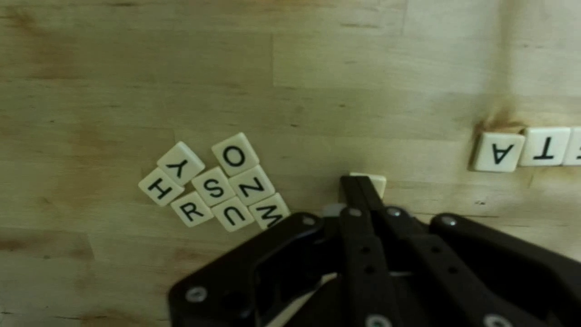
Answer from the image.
Measured across, the block at (x=234, y=153) comes to 2 centimetres.
